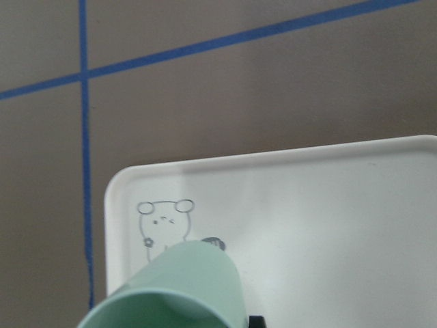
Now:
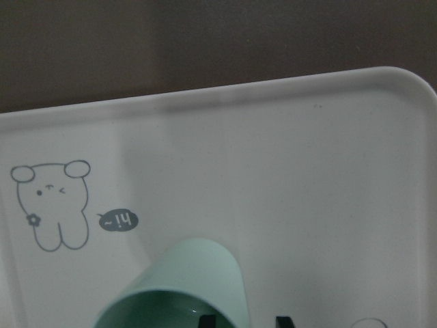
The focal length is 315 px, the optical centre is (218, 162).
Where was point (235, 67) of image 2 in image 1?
[305, 135]
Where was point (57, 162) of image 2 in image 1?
[170, 200]
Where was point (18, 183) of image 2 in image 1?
[142, 214]
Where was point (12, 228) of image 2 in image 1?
[133, 248]
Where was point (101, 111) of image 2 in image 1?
[205, 164]
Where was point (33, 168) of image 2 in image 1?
[153, 204]
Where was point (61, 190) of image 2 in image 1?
[171, 221]
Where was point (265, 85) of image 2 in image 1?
[329, 148]
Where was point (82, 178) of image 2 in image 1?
[187, 212]
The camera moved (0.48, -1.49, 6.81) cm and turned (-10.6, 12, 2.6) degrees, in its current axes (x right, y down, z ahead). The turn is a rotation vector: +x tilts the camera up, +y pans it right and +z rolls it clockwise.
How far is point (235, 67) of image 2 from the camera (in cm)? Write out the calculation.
Match in image 1: (305, 135)
Lens distortion: small
Corrected for the turn = (305, 135) rotated by (10.6, -12, -2.6) degrees = (236, 74)
Parallax in y = 74 − 67 = 7 px, too small to triangulate
Depth by eye ≈ 19.8 cm
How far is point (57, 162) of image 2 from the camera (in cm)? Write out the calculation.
Match in image 1: (170, 200)
Lens distortion: small
Corrected for the turn = (170, 200) rotated by (10.6, -12, -2.6) degrees = (100, 146)
Parallax in x = 100 − 57 = 43 px
Pixels from centre = 100 − 218 = -118 px
Depth = (focal length × move right − pixels from centre × move ahead) / parallax = (315 × 0.48 − (-118) × 6.81) / 43 = (151.2 − (-803.58)) / 43 = 954.78 / 43 = 22.2 cm
